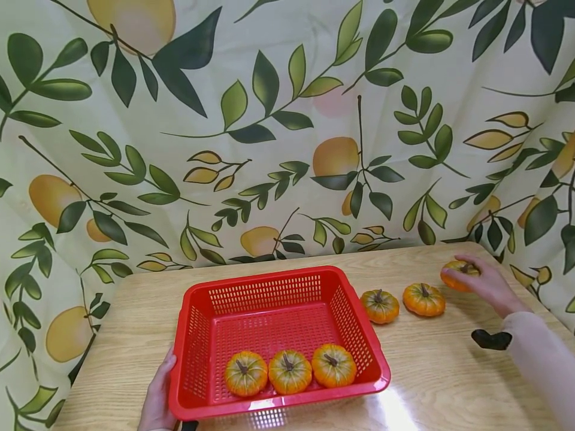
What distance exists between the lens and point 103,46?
1.300 ft

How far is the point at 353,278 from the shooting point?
28.81 inches

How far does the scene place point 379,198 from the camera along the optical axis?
0.716 meters

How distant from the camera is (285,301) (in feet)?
2.146

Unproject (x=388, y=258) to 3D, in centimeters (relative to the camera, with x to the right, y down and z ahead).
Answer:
(26.6, 12.6, 76.2)

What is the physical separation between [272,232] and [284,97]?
36.8cm

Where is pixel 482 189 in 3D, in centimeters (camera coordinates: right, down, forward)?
(44.4, -6.7, 67.7)

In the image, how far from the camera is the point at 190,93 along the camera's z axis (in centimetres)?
45.3

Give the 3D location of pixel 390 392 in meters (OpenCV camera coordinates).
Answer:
(0.184, 0.355, 0.517)

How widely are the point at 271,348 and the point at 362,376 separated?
18.5 centimetres

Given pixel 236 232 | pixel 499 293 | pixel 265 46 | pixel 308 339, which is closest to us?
pixel 265 46

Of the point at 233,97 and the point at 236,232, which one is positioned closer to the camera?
the point at 233,97

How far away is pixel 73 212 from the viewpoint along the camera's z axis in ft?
1.863

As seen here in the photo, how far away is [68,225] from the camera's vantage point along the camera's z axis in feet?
1.823

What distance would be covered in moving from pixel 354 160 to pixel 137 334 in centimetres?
65.1

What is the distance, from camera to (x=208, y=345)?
0.570m

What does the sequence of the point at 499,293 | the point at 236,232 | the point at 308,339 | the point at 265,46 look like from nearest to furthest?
the point at 265,46
the point at 499,293
the point at 308,339
the point at 236,232

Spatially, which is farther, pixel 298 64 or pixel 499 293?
pixel 499 293

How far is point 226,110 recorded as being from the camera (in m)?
0.486

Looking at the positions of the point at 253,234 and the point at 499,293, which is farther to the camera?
the point at 253,234

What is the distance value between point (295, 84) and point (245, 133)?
5.03 inches

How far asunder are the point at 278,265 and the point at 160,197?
1.214 ft

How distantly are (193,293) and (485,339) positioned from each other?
543 mm
